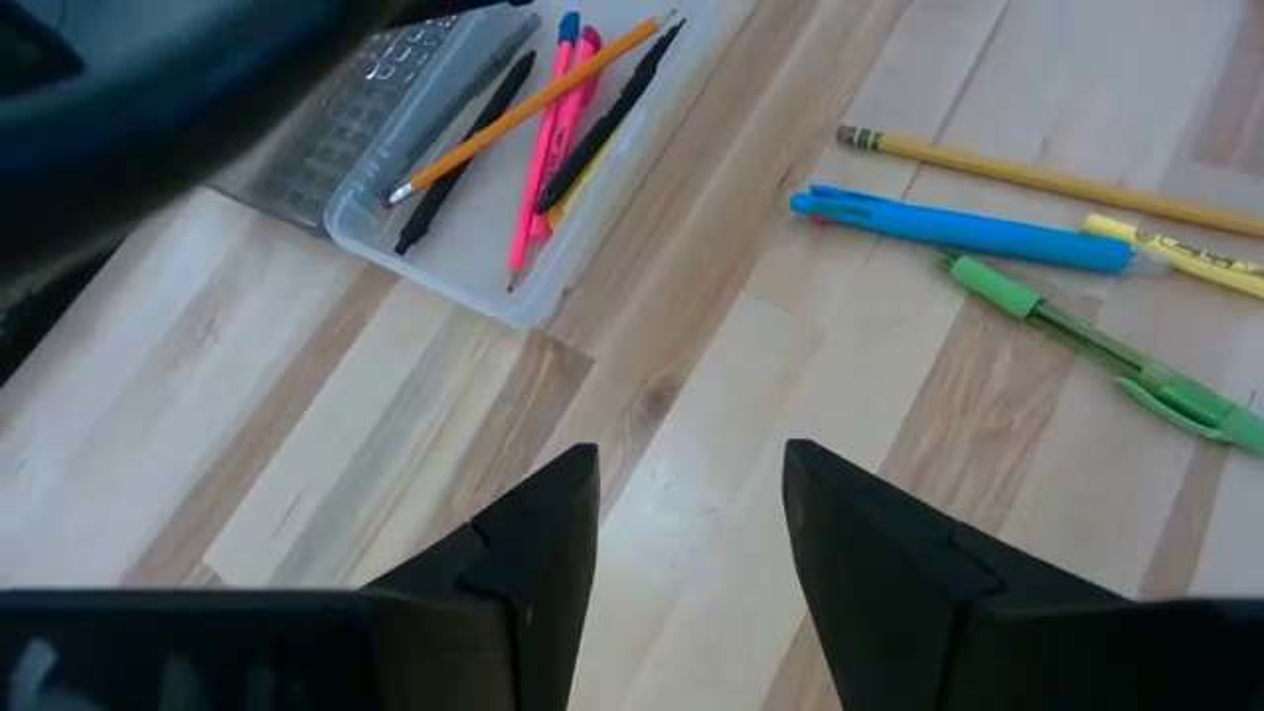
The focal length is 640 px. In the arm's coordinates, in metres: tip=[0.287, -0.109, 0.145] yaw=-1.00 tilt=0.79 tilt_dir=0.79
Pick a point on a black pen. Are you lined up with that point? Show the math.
Black pen: pixel (415, 230)
Going straight down, the gripper lands at: (750, 568)
Error right in the picture ≈ -0.169 m
Error up in the picture ≈ 0.181 m
Picture right, in the arm's axes = (cos(yaw), sin(yaw)) = (cos(-1.00), sin(-1.00)) = (0.540, -0.841)
Picture up, in the arm's axes = (-sin(yaw), cos(yaw)) = (0.841, 0.540)
Move = error right * picture right + error up * picture up = -0.169 * (0.540, -0.841) + 0.181 * (0.841, 0.540) = (0.061, 0.240) m
Goal = tip + move = (0.287, -0.109) + (0.061, 0.240) = (0.348, 0.131) m
Distance to move = sqrt(0.061^2 + 0.240^2) = 0.248 m
Lined up (within 0.02 m)? 0.248 >= 0.02, so no
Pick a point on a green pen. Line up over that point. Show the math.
Green pen: pixel (1209, 415)
Going straight down, the gripper lands at: (750, 568)
Error right in the picture ≈ 0.164 m
Error up in the picture ≈ 0.047 m
Picture right, in the arm's axes = (cos(yaw), sin(yaw)) = (cos(-1.00), sin(-1.00)) = (0.540, -0.841)
Picture up, in the arm's axes = (-sin(yaw), cos(yaw)) = (0.841, 0.540)
Move = error right * picture right + error up * picture up = 0.164 * (0.540, -0.841) + 0.047 * (0.841, 0.540) = (0.128, -0.113) m
Goal = tip + move = (0.287, -0.109) + (0.128, -0.113) = (0.415, -0.222) m
Distance to move = sqrt(0.128^2 + (-0.113)^2) = 0.171 m
Lined up before moving (within 0.02 m)? 0.171 >= 0.02, so no
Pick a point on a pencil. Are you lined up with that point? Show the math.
Pencil: pixel (858, 137)
Going straight down, the gripper lands at: (750, 568)
Error right in the picture ≈ 0.066 m
Error up in the picture ≈ 0.197 m
Picture right, in the arm's axes = (cos(yaw), sin(yaw)) = (cos(-1.00), sin(-1.00)) = (0.540, -0.841)
Picture up, in the arm's axes = (-sin(yaw), cos(yaw)) = (0.841, 0.540)
Move = error right * picture right + error up * picture up = 0.066 * (0.540, -0.841) + 0.197 * (0.841, 0.540) = (0.201, 0.051) m
Goal = tip + move = (0.287, -0.109) + (0.201, 0.051) = (0.488, -0.058) m
Distance to move = sqrt(0.201^2 + 0.051^2) = 0.207 m
Lined up (within 0.02 m)? 0.207 >= 0.02, so no
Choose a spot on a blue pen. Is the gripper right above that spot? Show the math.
Blue pen: pixel (950, 230)
Going straight down, the gripper lands at: (750, 568)
Error right in the picture ≈ 0.094 m
Error up in the picture ≈ 0.133 m
Picture right, in the arm's axes = (cos(yaw), sin(yaw)) = (cos(-1.00), sin(-1.00)) = (0.540, -0.841)
Picture up, in the arm's axes = (-sin(yaw), cos(yaw)) = (0.841, 0.540)
Move = error right * picture right + error up * picture up = 0.094 * (0.540, -0.841) + 0.133 * (0.841, 0.540) = (0.163, -0.007) m
Goal = tip + move = (0.287, -0.109) + (0.163, -0.007) = (0.450, -0.116) m
Distance to move = sqrt(0.163^2 + (-0.007)^2) = 0.163 m
Lined up (within 0.02 m)? 0.163 >= 0.02, so no
